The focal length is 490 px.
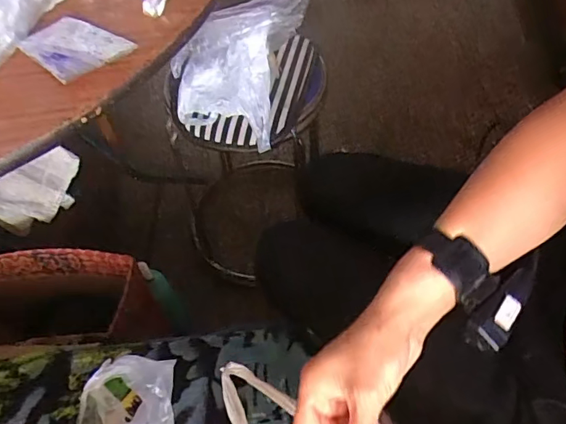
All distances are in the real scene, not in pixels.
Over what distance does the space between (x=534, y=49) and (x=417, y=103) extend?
18.80 inches

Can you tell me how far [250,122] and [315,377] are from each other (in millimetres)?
491

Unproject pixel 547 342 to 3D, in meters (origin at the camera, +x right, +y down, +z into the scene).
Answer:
(0.234, 0.116, 0.430)

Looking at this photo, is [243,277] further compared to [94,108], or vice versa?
[243,277]

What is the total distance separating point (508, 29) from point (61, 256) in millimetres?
1448

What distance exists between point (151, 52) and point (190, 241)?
3.114 ft

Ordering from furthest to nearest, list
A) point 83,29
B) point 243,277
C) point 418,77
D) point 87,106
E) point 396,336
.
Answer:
1. point 418,77
2. point 243,277
3. point 83,29
4. point 87,106
5. point 396,336

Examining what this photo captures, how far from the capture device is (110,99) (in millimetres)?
414

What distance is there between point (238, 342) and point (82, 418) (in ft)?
0.64

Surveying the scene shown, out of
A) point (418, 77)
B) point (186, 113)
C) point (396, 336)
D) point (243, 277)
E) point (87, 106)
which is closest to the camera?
point (396, 336)

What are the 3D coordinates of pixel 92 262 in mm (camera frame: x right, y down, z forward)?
(-300, 79, 763)

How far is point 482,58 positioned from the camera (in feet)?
5.06

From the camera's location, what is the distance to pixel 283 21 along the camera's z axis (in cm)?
75.1

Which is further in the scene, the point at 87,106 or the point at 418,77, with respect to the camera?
the point at 418,77

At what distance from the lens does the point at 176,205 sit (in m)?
1.28

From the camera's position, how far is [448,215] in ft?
1.29

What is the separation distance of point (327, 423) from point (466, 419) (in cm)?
14.2

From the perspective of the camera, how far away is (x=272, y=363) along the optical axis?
570mm

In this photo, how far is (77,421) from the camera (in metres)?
0.52

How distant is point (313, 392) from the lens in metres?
0.37

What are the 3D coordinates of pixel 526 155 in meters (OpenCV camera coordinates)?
(0.192, -0.044, 0.385)

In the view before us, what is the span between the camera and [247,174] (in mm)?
1297

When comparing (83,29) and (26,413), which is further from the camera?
(26,413)
